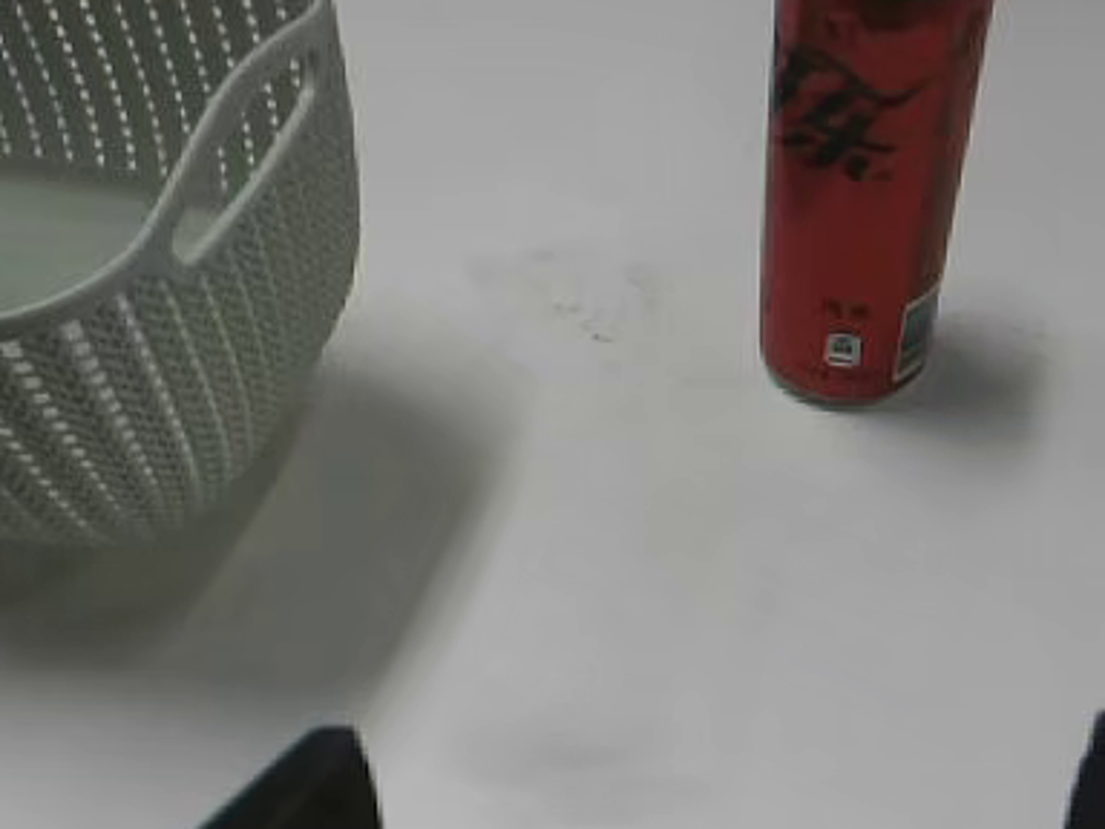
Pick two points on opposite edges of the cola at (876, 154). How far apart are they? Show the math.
Physical span ≈ 5.2 cm
Opposite edges: (765, 149), (961, 159)
Span in pixels = √((961 − 765)² + (159 − 149)²) = 196 px
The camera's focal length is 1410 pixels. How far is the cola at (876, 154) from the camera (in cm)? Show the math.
Distance = focal length × physical span / span in pixels = 1410 × 5.2 / 196 = 37.4 cm
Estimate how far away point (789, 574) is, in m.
0.393
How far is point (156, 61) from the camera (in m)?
0.387
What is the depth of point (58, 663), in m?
0.367
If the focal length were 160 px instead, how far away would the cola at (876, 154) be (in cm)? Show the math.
Distance = focal length × physical span / span in pixels = 160 × 5.2 / 196 = 4.2 cm
